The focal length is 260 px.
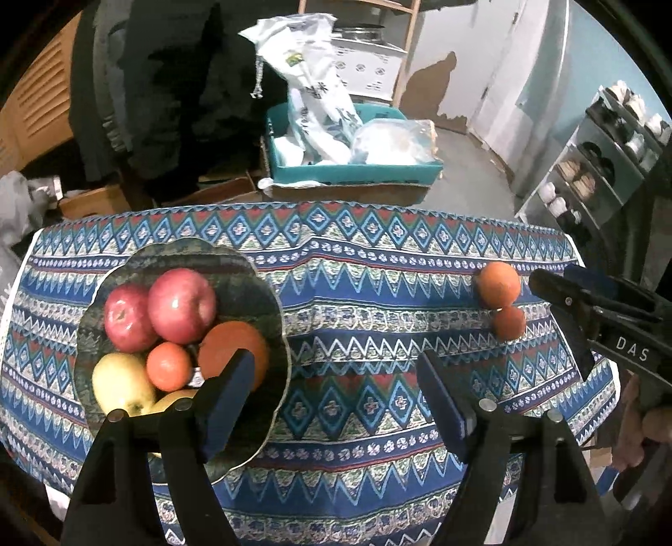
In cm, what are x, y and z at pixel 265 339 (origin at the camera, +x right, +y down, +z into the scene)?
(-5.9, 4.8, 21.3)

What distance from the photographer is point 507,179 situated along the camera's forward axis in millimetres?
1274

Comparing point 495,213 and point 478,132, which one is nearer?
point 495,213

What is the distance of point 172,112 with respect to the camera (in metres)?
0.34

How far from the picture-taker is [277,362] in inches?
7.85

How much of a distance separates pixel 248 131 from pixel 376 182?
30.8cm

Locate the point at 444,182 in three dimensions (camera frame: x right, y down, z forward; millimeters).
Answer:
(528, -484, 1092)

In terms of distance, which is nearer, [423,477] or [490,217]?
[423,477]

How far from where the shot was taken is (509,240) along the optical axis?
369mm

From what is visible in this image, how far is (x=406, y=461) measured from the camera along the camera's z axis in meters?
0.19

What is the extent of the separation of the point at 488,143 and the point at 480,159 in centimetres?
24.8

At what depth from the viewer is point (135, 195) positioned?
0.59 metres

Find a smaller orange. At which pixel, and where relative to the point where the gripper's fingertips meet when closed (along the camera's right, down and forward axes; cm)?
(509, 322), offset (22.4, 1.6, 14.1)

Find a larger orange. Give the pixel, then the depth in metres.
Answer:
(499, 282), 0.281 metres

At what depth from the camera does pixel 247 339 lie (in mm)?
198

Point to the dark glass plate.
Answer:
(268,301)

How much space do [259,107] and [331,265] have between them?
420mm

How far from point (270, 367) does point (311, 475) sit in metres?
0.11

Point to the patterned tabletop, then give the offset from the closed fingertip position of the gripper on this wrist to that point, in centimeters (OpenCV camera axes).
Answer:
(356, 295), offset (2.4, -2.2, 13.8)

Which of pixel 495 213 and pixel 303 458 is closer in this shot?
pixel 303 458

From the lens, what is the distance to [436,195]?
1.02 metres
